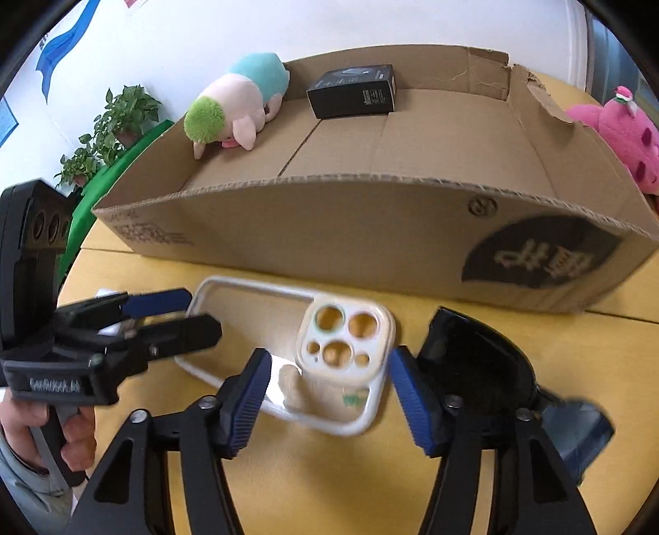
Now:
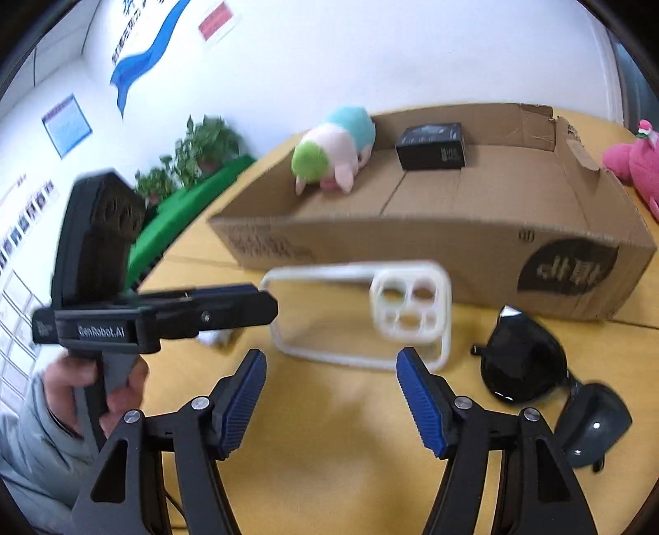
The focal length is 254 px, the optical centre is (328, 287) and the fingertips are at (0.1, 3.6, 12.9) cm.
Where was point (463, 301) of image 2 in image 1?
[383, 289]
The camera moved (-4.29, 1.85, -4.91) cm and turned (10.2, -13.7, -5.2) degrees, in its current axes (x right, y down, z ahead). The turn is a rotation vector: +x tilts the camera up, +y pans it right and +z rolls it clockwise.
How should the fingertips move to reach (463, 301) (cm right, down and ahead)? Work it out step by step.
In image 1: (383, 289)
Lens distortion: noticeable, but triangulation still works here
Corrected for the turn = (383, 289) rotated by (-10.2, 13.7, 5.2) degrees = (451, 346)
Parallax in y = 346 − 301 = 45 px
Pixels from centre = 346 − 287 = 59 px
Depth = (focal length × move down − pixels from centre × move ahead) ÷ parallax = (254 × 1.85 − 59 × (-4.91)) ÷ 45 = (469.9 − (-289.69)) ÷ 45 = 759.59 ÷ 45 = 16.9 cm
Right of the camera ≈ 9.9 cm
Down from the camera ≈ 1.0 cm
From the fingertips = (right, down, depth) − fingertips = (9.9, 1.0, 16.9) − (0.1, 3.6, 12.9) = (9.8, -2.6, 4.0) cm
If I closed now, would that point be between the fingertips? no
